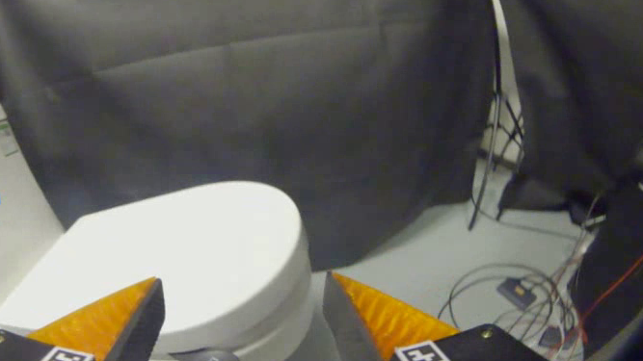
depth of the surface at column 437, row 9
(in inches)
24.4 inches
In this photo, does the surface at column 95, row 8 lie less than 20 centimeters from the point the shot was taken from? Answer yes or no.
no
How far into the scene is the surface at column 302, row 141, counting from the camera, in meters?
0.724 meters
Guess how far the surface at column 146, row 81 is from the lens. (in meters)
0.602 meters
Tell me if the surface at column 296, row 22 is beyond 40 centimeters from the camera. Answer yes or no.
yes
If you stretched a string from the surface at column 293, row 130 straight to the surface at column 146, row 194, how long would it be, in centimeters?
42.6 centimeters
